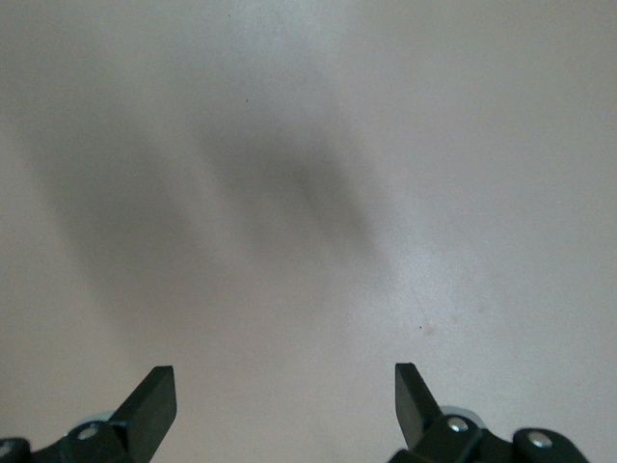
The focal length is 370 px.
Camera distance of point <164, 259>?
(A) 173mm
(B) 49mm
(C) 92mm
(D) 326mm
D
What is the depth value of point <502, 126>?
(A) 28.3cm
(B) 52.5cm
A
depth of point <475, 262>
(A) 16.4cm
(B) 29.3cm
B
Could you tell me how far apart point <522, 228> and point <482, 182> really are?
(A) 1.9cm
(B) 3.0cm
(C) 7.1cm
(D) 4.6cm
D
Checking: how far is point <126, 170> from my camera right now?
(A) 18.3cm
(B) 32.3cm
B
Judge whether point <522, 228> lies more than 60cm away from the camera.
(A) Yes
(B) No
B
